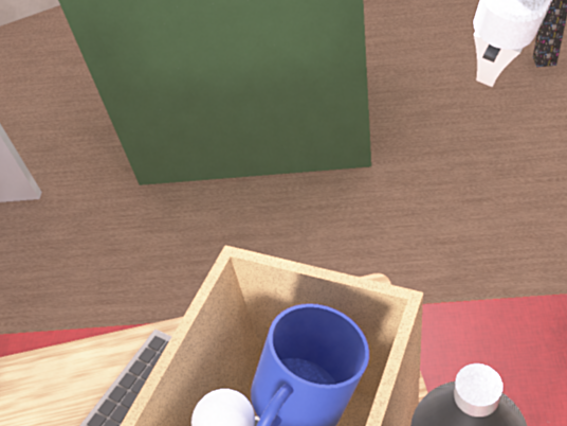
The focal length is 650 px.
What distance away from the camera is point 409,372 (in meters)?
0.60

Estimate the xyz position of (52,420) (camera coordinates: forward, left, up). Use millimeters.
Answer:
(791, 274, -247)

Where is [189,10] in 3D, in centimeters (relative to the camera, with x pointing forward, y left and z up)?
(190.3, 26.6, 58.1)

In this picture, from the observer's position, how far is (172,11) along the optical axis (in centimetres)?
190.8

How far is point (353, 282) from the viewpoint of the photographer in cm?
59.3

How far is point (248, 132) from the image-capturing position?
223.8 centimetres

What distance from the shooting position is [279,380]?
0.53 metres

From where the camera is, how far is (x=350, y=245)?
2114 mm

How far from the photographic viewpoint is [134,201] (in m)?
2.39

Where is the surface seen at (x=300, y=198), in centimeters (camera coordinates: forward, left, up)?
(228.7, -6.3, 5.0)

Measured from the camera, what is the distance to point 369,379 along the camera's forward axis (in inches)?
28.20

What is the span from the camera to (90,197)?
2.44 metres
